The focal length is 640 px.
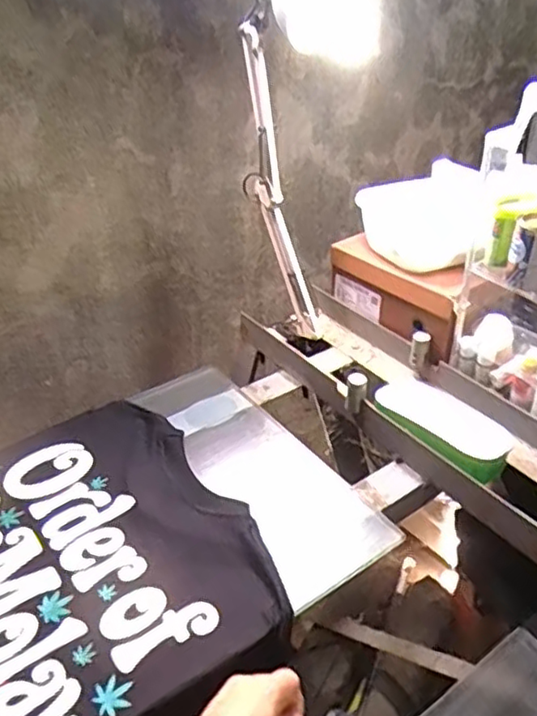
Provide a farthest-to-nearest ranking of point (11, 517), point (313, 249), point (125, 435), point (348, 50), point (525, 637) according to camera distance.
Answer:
point (313, 249) → point (348, 50) → point (125, 435) → point (11, 517) → point (525, 637)

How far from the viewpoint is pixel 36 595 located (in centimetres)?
67.0

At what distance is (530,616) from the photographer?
3.688ft

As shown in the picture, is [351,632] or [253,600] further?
[351,632]

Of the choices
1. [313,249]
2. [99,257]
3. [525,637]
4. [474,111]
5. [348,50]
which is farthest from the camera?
[474,111]

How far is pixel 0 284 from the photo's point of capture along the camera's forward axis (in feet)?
3.778

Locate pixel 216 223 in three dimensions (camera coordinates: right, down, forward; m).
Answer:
(-0.114, -0.296, 1.399)

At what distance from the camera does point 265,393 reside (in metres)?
0.977

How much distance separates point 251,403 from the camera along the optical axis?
0.954 m

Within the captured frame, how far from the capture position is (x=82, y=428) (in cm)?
87.8

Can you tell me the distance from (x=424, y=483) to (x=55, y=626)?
0.450m

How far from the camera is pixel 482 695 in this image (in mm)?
583

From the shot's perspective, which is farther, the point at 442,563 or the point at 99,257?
the point at 442,563

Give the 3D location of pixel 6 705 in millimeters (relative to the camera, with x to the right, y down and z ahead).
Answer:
(-231, 305, 580)

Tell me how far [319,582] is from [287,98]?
108.2 cm

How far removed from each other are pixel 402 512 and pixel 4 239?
32.23 inches

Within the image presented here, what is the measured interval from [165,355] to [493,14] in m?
1.293

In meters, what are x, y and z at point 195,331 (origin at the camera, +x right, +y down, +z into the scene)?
(-0.168, -0.061, 1.481)

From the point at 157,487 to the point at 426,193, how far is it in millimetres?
628

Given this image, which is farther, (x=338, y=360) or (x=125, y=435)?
(x=338, y=360)

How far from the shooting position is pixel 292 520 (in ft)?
2.489

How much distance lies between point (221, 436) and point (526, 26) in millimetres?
1641

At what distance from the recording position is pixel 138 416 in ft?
2.936
